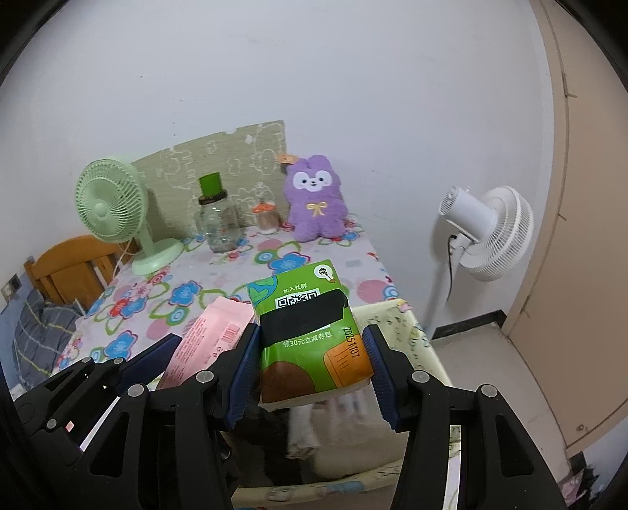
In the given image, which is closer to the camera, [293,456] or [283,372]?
[283,372]

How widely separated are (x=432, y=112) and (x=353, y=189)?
1.125 ft

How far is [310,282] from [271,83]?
58.9 cm

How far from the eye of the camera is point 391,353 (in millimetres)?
91

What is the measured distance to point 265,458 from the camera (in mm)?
161

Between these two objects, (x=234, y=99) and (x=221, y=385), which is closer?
(x=221, y=385)

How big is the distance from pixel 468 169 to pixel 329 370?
802 mm

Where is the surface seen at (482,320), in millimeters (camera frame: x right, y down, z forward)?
(929, 283, 1062)

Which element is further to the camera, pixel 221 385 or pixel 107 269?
pixel 107 269

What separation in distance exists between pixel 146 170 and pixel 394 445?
80.3cm

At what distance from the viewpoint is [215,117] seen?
1.645 feet

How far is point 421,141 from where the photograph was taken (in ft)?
1.86

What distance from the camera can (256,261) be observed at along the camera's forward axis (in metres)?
0.50

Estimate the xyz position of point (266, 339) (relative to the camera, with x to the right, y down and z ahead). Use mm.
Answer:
(-22, 33, 111)

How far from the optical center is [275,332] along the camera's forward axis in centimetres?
11.2

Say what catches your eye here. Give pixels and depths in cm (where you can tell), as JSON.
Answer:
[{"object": "white standing fan", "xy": [483, 231], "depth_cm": 51.9}, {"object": "purple plush bunny", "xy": [316, 200], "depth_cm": 52.5}, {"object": "green tissue pack", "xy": [309, 333], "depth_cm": 11.0}, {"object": "wooden chair", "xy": [66, 271]}]

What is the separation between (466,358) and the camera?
3.122ft

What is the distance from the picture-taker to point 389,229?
717 mm
